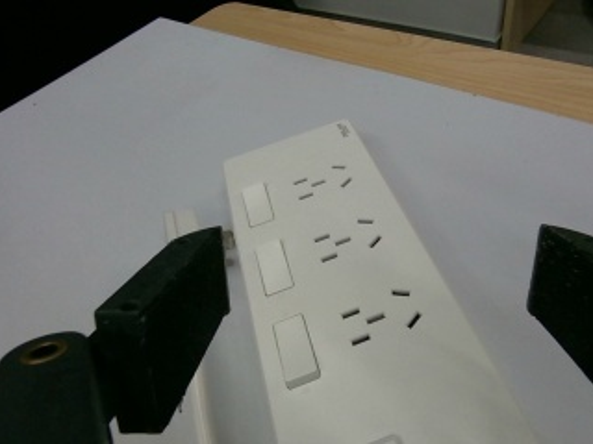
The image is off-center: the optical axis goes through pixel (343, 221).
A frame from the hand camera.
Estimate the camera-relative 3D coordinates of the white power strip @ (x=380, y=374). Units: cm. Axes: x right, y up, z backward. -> [1.4, -5.9, -15.4]
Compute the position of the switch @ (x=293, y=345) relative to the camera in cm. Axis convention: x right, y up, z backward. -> [-2.1, -5.1, -16.6]
